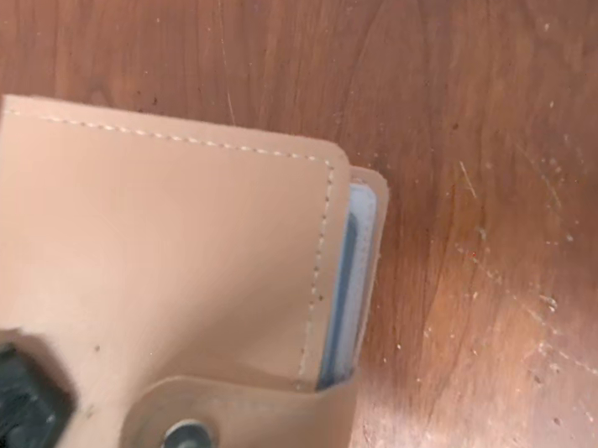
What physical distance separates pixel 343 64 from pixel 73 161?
106mm

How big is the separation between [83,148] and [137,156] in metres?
0.011

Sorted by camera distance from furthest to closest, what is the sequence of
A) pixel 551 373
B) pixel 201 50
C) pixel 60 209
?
pixel 201 50, pixel 551 373, pixel 60 209

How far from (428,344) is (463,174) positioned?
0.048 m

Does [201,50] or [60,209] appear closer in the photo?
[60,209]

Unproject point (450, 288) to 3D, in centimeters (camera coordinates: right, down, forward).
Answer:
(4.4, 1.7, 17.1)

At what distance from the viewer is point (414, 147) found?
17.3cm

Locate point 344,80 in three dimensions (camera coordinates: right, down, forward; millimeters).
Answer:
(14, -44, 182)

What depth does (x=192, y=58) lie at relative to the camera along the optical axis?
0.694ft

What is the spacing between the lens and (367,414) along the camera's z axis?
0.185 metres

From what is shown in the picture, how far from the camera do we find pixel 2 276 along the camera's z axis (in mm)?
102

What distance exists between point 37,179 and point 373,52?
0.113m

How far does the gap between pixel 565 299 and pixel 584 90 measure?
52 millimetres

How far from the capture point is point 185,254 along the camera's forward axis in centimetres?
9.8

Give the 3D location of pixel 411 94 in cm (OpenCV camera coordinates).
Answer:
(3.4, -3.8, 17.3)

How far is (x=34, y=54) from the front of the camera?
0.257 meters

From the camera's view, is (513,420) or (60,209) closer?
(60,209)

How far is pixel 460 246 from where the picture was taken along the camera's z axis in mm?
169

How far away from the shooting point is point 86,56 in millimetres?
240

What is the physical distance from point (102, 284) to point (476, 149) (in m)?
0.112

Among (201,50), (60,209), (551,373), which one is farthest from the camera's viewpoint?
(201,50)

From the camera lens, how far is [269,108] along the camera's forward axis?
0.641 feet
